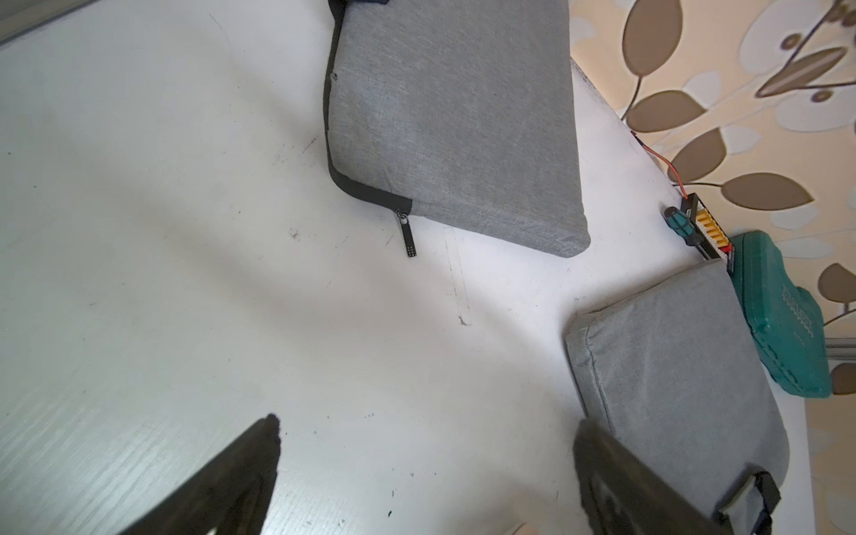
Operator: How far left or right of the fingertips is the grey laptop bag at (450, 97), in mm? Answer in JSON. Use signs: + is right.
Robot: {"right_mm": 21}
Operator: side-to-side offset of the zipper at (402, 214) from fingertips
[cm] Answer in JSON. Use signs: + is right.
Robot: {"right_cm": -2.0}
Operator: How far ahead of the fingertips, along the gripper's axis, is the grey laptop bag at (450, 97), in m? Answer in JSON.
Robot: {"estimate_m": 0.239}
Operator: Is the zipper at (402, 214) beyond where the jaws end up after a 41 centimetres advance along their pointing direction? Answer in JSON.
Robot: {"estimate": false}
